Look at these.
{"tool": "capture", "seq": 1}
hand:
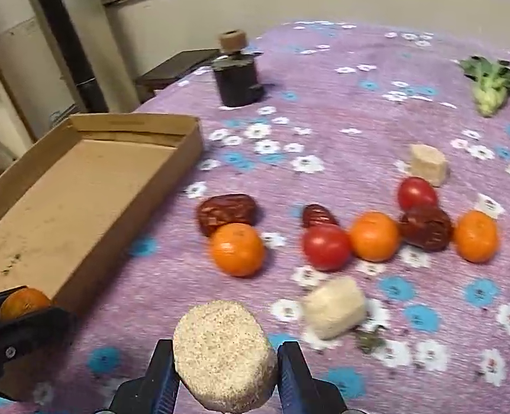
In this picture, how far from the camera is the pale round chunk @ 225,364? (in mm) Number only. 96
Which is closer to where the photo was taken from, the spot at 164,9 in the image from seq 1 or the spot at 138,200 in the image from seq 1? spot at 138,200 in the image from seq 1
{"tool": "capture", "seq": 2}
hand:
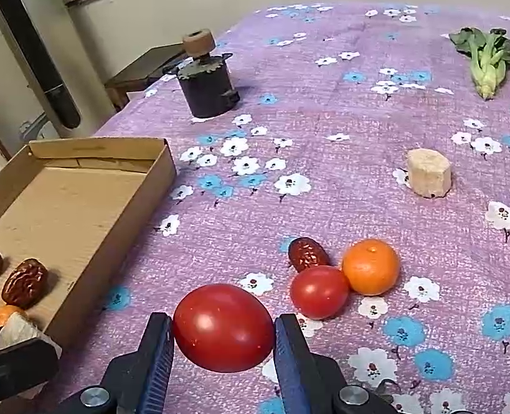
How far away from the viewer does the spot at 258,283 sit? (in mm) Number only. 237
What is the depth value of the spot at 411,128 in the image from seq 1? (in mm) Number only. 344
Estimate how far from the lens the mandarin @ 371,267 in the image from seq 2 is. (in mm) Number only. 202
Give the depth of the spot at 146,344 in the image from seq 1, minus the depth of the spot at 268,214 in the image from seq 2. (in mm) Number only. -72
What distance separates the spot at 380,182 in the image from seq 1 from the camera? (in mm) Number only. 289
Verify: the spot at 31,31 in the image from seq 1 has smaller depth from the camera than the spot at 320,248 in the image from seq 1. no
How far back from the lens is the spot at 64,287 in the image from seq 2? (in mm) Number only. 269
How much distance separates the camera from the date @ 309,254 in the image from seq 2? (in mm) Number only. 225
